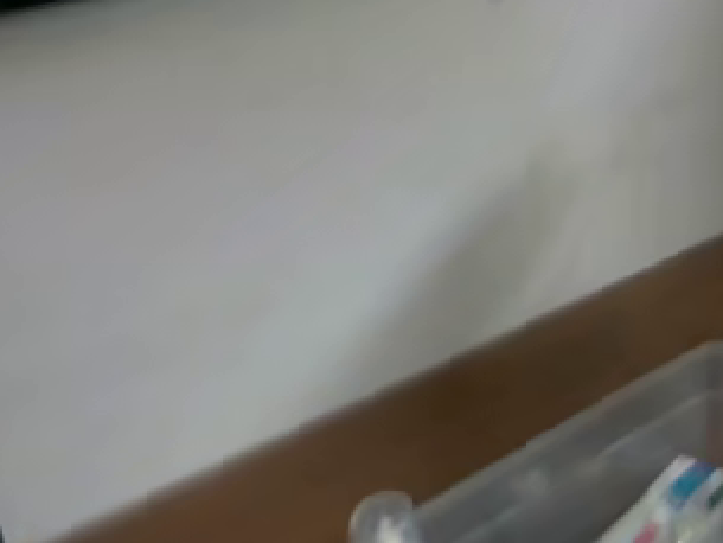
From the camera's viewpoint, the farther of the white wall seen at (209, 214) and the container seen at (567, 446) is the white wall.
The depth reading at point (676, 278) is 81.6 cm.
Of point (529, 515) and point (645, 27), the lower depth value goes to point (529, 515).
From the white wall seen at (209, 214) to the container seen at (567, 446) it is 32.6 cm.
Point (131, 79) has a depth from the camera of 56.3 cm.
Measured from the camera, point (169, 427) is 64.8 cm away.
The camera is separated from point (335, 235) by 67.2 cm.
